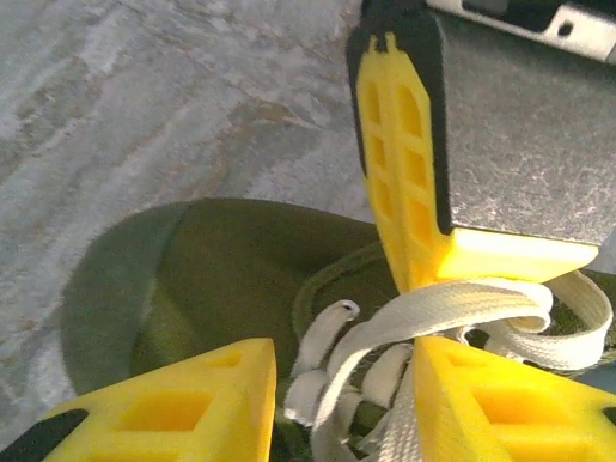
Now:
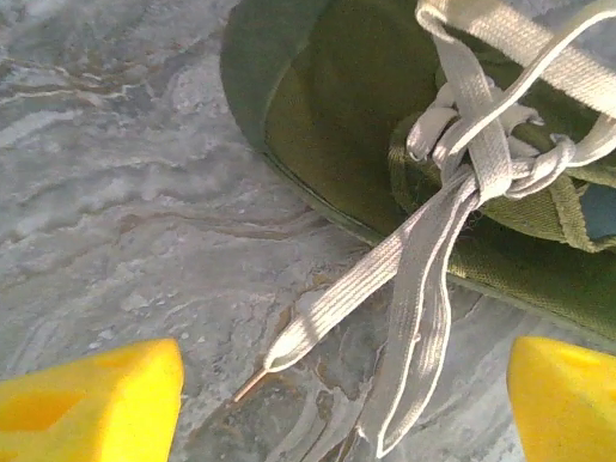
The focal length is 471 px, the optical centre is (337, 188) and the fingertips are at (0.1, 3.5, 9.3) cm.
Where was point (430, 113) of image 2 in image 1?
[300, 382]
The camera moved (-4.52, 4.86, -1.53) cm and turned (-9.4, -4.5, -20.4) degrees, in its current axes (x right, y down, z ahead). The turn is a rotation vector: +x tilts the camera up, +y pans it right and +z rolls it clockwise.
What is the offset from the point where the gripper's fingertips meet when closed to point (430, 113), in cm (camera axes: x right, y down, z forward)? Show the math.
Match in image 1: (300, 382)
Lens distortion: small
With the camera's turn undone = (300, 382) rotated by (9.4, 4.5, 20.4) degrees = (289, 280)
Parallax in y = 280 − 113 = 167 px
Pixels from centre = 280 − 188 = 92 px
Depth = (focal length × move down − pixels from centre × move ahead) / parallax = (471 × 4.86 − 92 × (-1.53)) / 167 = (2289.06 − (-140.76)) / 167 = 2429.82 / 167 = 14.5 cm
Right of the camera = (x − centre x) × depth / focal length = (430 − 337) × 14.5 / 471 = 2.9 cm
Down from the camera = (y − centre y) × depth / focal length = (113 − 188) × 14.5 / 471 = -2.3 cm
Offset = (right, down, depth) − fingertips = (2.9, -2.3, 14.5) − (0.1, 3.5, 9.3) = (2.8, -5.8, 5.2) cm
If I closed now, would that point be between the fingertips? no
